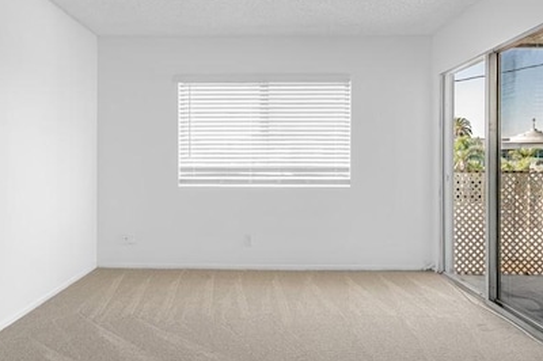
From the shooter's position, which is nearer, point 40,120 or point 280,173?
point 40,120

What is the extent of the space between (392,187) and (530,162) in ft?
5.67

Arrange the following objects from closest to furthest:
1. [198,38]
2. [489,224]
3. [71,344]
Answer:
[71,344] → [489,224] → [198,38]

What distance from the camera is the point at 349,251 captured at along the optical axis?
4976mm

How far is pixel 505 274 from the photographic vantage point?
3.71 meters

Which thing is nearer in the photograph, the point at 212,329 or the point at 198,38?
the point at 212,329

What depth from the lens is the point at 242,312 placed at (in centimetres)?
356

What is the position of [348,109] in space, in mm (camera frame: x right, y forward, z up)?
(837, 4997, 784)

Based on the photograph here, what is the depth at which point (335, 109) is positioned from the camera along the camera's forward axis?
5006 mm

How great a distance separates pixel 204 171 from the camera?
5.02 meters

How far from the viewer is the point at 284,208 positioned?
4.98m

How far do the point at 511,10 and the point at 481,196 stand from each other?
1.80 metres

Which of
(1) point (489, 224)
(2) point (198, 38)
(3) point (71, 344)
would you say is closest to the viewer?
(3) point (71, 344)

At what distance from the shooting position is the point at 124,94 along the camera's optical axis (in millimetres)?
4923

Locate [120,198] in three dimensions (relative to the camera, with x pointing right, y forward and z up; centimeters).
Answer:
(-165, 496, -20)

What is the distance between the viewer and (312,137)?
503cm

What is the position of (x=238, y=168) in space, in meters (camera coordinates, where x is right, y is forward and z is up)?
(-0.37, 5.03, 0.13)

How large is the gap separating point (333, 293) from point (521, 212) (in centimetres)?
166

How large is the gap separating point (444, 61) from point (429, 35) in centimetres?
50

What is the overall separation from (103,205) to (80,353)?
2.39 m

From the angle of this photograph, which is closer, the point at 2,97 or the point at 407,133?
the point at 2,97

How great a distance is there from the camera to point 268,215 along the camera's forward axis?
4980 millimetres

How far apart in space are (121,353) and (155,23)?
3.07 m
